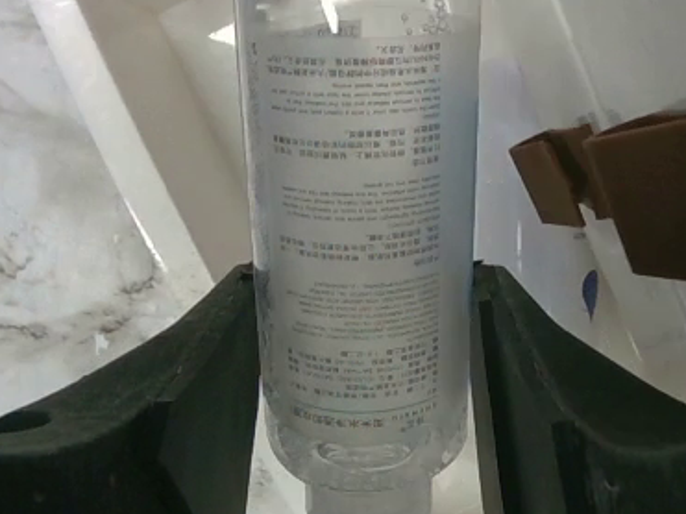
> depth from camera for the spot at pixel <502, 333>
Use cm. Return JSON.
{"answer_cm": 11.0}
> How far is the spot at pixel <0, 193> from where the picture was taken? Use cm. Return JSON.
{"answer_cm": 30.9}
> If I'm looking through this camera, how far away is the spot at pixel <211, 185>? Use cm. Return JSON.
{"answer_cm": 26.6}
> How far is the spot at pixel <239, 230> from me, looking through this camera? Use cm. Return JSON.
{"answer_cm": 27.5}
> Can you tell me whether the spot at pixel <446, 368> or the spot at pixel <34, 87> is closer to the camera? Return JSON.
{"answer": "spot at pixel <446, 368>"}
> How far back from the lens is the spot at pixel <365, 115>? Use cm. Return JSON.
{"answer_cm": 11.6}
